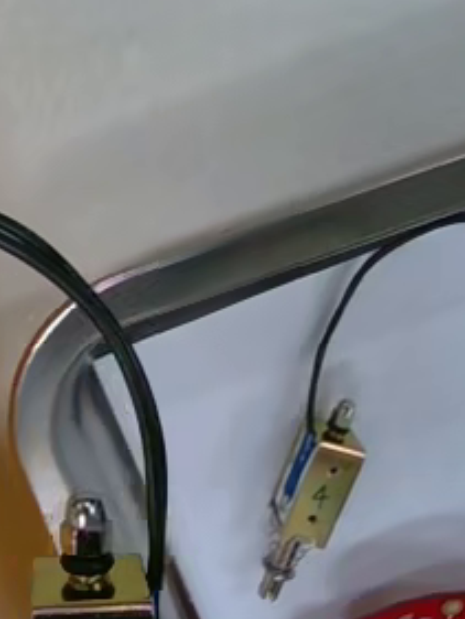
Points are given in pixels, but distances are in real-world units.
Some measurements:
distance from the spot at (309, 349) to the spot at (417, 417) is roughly 1.5 in
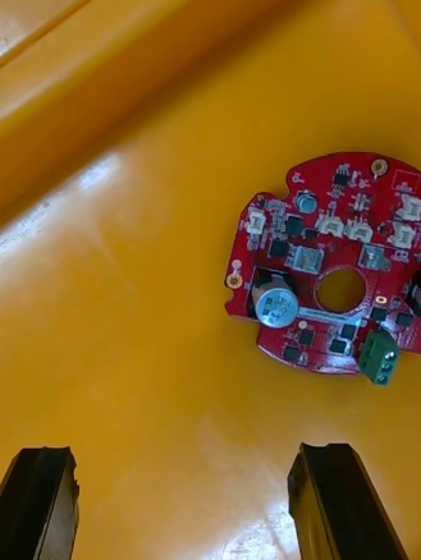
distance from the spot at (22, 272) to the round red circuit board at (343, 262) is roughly 5.0 in
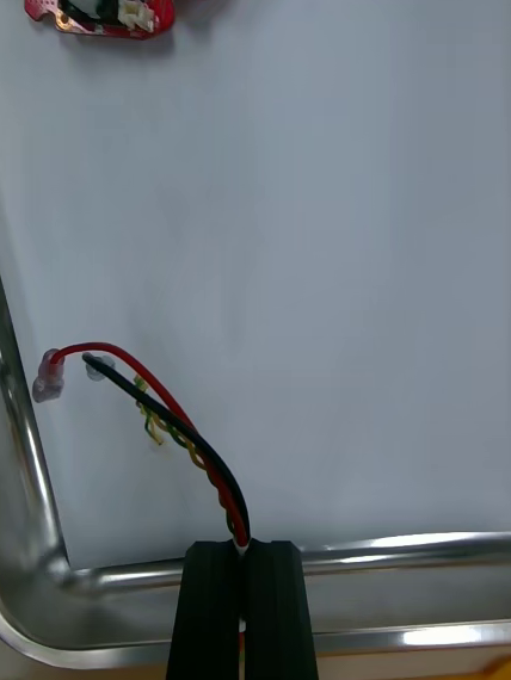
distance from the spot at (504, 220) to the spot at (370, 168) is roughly 2.0 in
